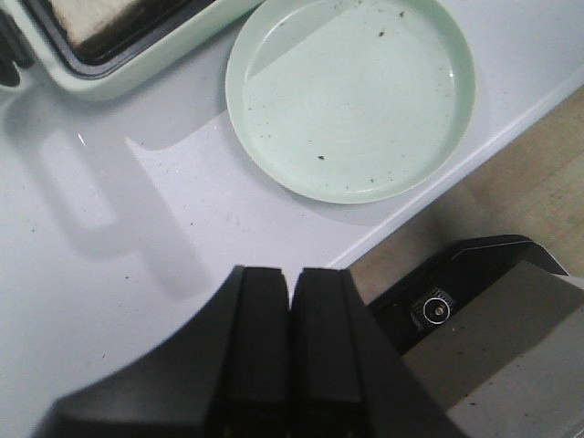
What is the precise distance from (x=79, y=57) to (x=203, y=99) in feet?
0.303

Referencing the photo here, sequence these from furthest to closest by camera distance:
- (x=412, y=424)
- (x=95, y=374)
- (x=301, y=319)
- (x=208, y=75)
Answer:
(x=208, y=75) > (x=95, y=374) > (x=301, y=319) > (x=412, y=424)

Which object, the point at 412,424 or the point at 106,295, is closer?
the point at 412,424

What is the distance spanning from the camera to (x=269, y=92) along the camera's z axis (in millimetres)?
355

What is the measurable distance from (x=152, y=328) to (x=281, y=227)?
0.122 metres

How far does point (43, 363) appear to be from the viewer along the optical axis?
0.336 meters

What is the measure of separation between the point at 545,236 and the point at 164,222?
1.001 meters

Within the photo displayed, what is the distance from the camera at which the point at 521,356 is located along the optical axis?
635 millimetres

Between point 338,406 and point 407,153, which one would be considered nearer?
point 338,406

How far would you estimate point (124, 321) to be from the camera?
1.108ft

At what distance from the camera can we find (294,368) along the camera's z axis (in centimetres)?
8.6

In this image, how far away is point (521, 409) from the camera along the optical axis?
0.582 metres

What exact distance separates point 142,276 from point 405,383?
30.2 cm

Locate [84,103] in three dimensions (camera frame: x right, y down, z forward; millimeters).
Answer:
(-172, -79, 373)

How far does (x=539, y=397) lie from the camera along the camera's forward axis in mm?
578

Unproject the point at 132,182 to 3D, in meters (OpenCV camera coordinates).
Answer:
(-0.128, -0.013, 0.358)

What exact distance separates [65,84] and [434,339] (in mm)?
770

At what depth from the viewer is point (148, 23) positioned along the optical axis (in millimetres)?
316

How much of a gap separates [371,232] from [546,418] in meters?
0.415

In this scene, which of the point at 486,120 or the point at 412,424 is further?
the point at 486,120

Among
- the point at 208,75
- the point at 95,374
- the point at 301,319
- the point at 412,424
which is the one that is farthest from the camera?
the point at 208,75

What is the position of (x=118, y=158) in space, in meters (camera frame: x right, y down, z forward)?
(-0.141, -0.033, 0.362)

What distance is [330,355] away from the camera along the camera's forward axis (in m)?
0.080
